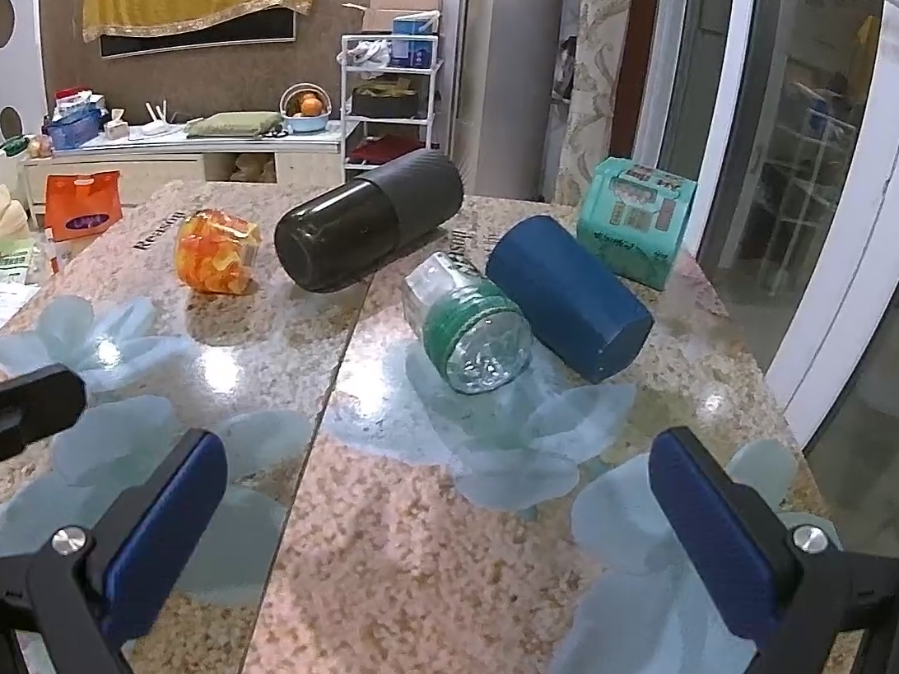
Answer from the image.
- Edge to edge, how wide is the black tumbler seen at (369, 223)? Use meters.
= 0.077
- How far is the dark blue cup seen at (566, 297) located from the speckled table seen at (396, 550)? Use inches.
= 7.6
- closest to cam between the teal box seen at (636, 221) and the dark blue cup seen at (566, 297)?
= dark blue cup
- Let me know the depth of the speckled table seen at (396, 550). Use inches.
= 8.7
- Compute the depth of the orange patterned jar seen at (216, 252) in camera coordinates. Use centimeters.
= 36.2
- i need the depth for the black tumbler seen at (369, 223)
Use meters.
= 0.402
